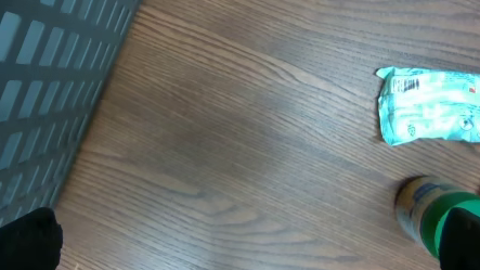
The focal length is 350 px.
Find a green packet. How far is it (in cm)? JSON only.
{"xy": [438, 103], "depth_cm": 33.8}
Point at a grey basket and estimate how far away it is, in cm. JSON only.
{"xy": [13, 22], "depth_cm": 17.5}
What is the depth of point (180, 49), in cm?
38.4
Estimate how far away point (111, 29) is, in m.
0.310
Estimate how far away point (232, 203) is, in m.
0.385
